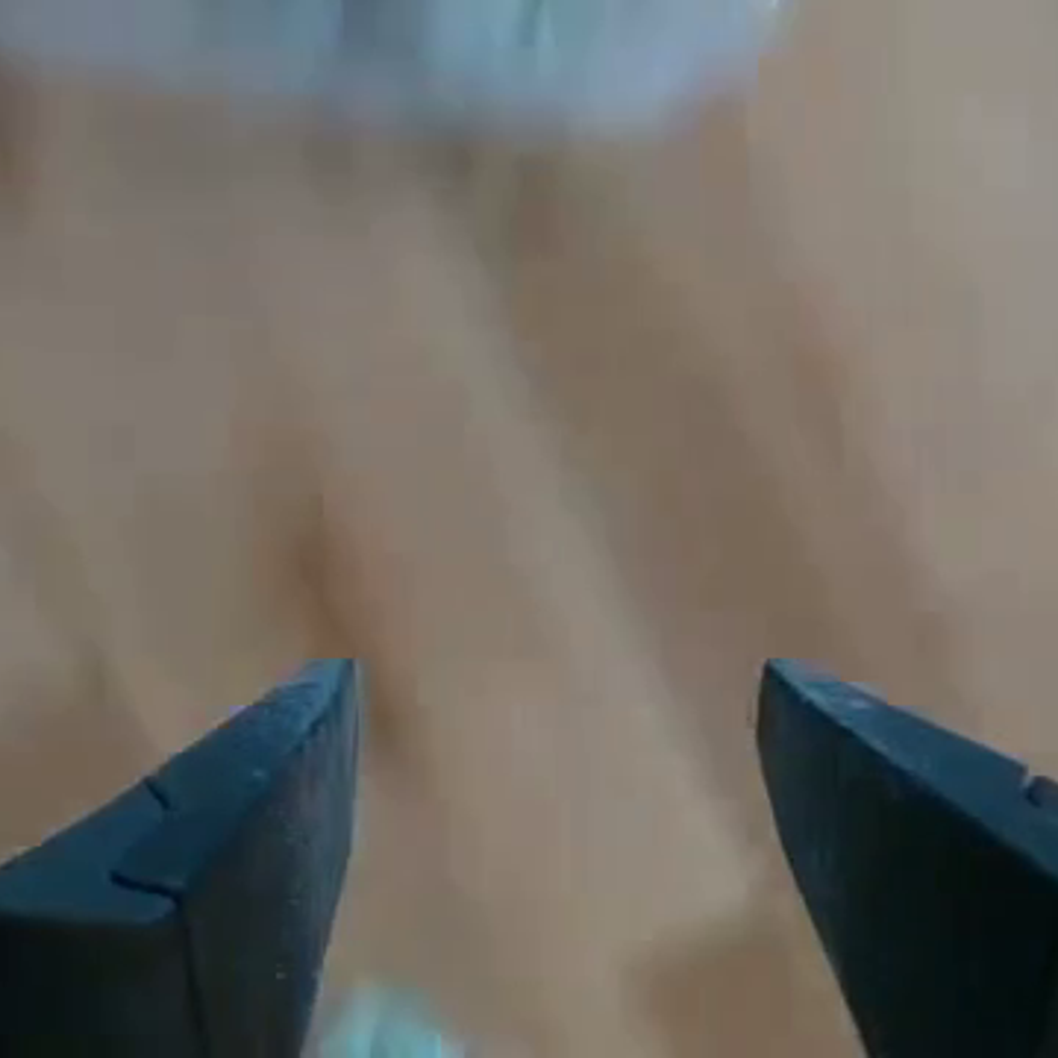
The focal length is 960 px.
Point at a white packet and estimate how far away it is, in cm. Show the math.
Location: (598, 63)
Opposite edges: (48, 64), (753, 64)
Size in pixels = 753 - 48 = 705 px
Physical size: about 12.3 cm
Depth = focal length * physical size / size in pixels = 960 * 12.3 / 705 = 16.7 cm
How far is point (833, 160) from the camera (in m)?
0.170
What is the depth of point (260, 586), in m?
0.175
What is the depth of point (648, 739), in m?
0.180
